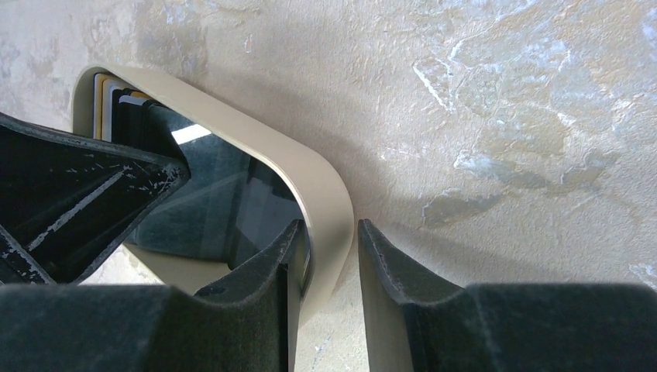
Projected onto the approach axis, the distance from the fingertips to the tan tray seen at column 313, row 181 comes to 0.3 inches.
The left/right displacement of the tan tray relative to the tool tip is 0.3 inches to the left.
